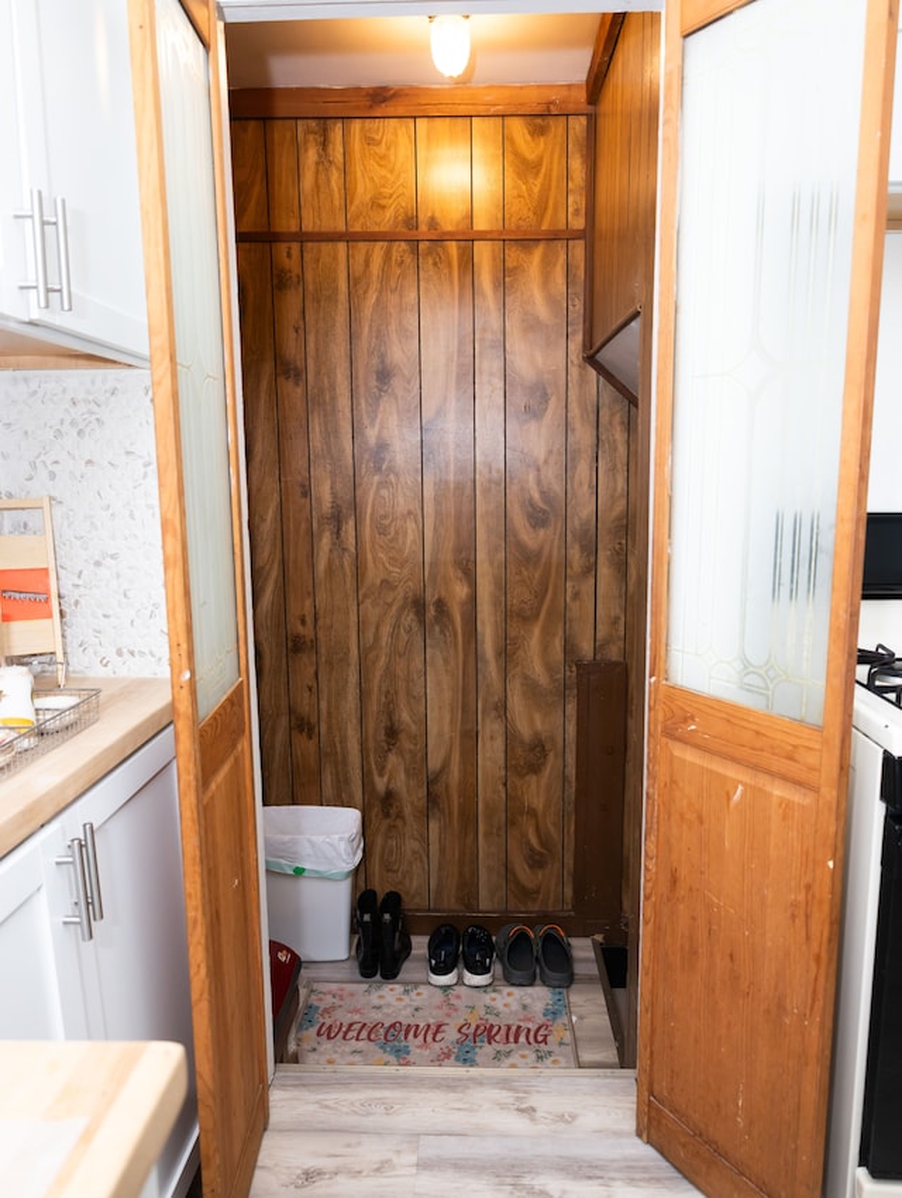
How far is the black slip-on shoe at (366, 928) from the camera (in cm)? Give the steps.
Edge pixels: (368, 888), (368, 980)
Actual size across the view ≈ 29.1 cm
Size in pixels = 980 - 888 = 92 px
Focal length ≈ 870 px
Depth = focal length * actual size / size in pixels = 870 * 29.1 / 92 = 275.2 cm
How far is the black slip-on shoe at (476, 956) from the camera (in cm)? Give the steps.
Edge pixels: (477, 924), (477, 988)
Actual size across the view ≈ 19.8 cm
Size in pixels = 988 - 924 = 64 px
Depth = focal length * actual size / size in pixels = 870 * 19.8 / 64 = 269.2 cm
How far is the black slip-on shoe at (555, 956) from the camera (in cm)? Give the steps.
Edge pixels: (552, 924), (557, 988)
Actual size across the view ≈ 20.3 cm
Size in pixels = sqrt((557 - 552)^2 + (988 - 924)^2) = 64 px
Depth = focal length * actual size / size in pixels = 870 * 20.3 / 64 = 276.0 cm
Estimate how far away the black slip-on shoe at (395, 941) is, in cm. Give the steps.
Edge pixels: (395, 891), (395, 979)
Actual size across the view ≈ 28.1 cm
Size in pixels = 979 - 891 = 88 px
Depth = focal length * actual size / size in pixels = 870 * 28.1 / 88 = 277.8 cm
